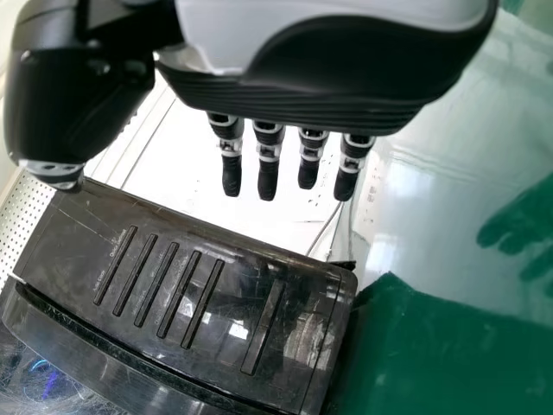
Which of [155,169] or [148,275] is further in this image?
[155,169]

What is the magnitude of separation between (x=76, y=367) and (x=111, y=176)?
68.0 cm

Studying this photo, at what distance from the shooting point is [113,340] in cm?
17.2

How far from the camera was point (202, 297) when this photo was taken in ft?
0.609

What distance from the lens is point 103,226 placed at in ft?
0.628

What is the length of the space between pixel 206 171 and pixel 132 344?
602 millimetres

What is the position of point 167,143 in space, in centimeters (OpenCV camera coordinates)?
(-33.9, -15.0, 77.4)

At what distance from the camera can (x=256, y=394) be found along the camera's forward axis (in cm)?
17.2

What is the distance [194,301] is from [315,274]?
77 mm

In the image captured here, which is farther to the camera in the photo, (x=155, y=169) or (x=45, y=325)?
(x=155, y=169)

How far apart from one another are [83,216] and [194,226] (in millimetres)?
81

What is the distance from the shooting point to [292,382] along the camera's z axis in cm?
17.6

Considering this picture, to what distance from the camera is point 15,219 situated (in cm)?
64.9

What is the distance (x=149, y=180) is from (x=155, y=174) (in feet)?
0.069

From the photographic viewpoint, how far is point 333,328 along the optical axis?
189 mm

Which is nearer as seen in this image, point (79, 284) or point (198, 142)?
point (79, 284)

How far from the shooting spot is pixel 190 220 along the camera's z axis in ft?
0.672

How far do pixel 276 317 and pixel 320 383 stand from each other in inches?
1.90

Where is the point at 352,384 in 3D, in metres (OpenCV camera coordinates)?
(0.033, 0.115, 0.184)

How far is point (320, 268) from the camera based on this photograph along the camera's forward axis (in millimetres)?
204

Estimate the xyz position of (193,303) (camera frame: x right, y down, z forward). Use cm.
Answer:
(-6.5, 6.1, 18.4)
